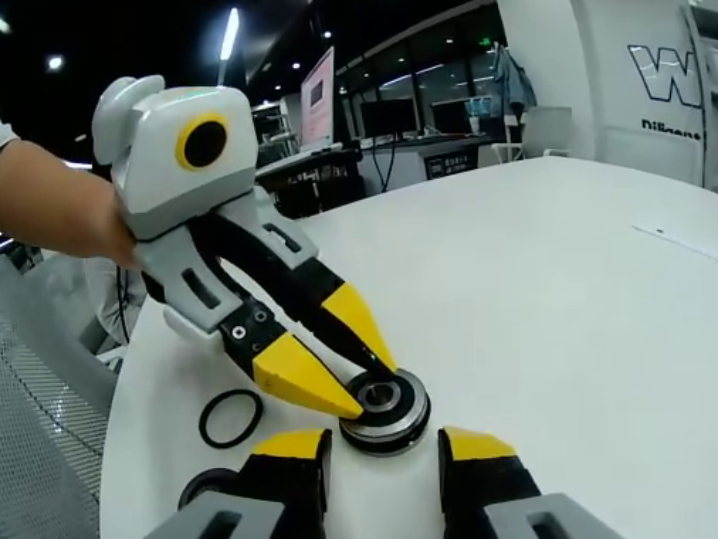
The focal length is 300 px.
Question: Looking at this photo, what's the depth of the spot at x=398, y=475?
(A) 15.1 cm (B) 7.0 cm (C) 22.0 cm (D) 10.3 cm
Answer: D

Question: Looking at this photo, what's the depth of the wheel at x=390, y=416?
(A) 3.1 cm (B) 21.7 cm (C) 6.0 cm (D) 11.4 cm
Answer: D

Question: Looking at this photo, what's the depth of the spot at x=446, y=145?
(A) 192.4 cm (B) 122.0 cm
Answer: A

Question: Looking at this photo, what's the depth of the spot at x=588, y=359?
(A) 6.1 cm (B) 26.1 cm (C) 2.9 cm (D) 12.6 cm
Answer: D

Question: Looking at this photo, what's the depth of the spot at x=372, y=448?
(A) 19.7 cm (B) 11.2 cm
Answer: B

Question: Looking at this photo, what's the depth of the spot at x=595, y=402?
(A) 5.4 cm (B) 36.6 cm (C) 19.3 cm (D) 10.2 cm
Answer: D

